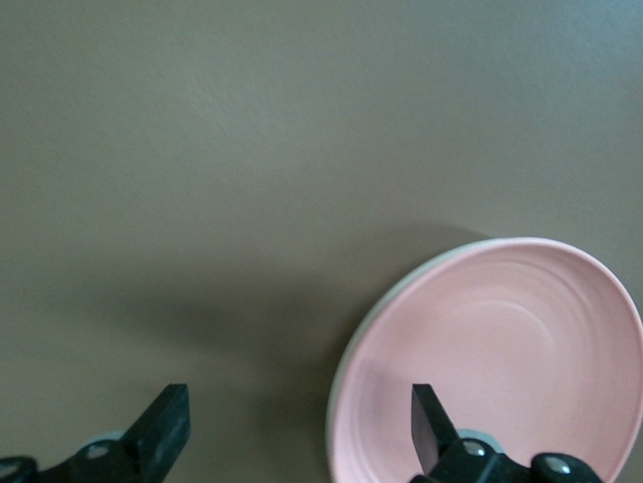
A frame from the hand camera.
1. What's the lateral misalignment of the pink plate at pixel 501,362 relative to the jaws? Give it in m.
0.116 m right
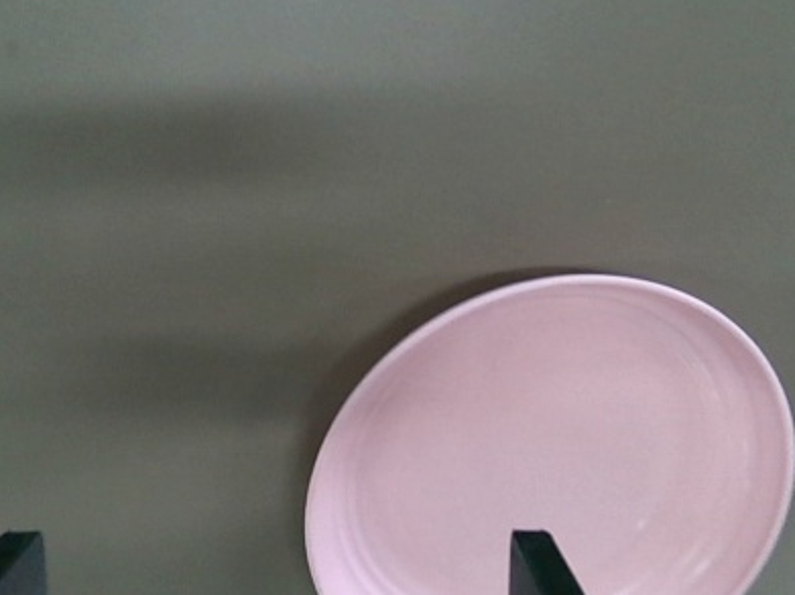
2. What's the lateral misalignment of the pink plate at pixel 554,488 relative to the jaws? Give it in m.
0.105 m right
